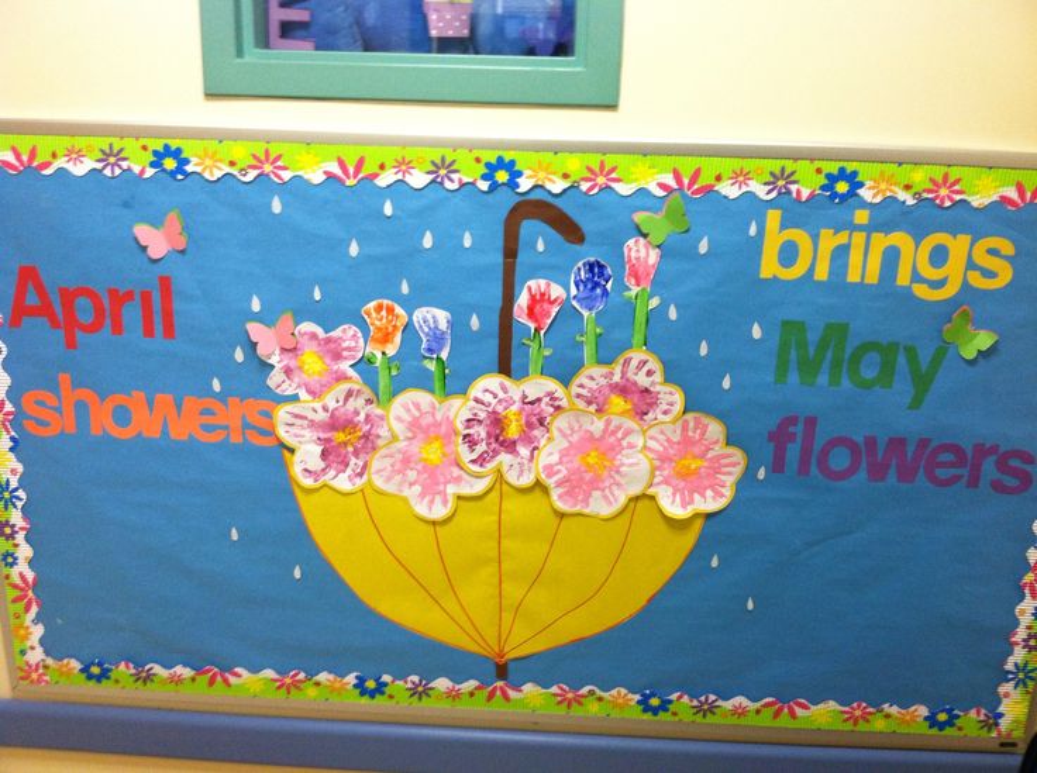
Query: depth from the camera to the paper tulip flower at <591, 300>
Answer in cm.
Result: 247.2 cm
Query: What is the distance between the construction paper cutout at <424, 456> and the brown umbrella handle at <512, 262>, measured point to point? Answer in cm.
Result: 45.2 cm
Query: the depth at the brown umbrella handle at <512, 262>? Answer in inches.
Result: 97.0 in
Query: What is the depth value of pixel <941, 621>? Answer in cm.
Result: 259.8 cm
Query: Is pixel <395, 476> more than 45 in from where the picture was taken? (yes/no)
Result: yes
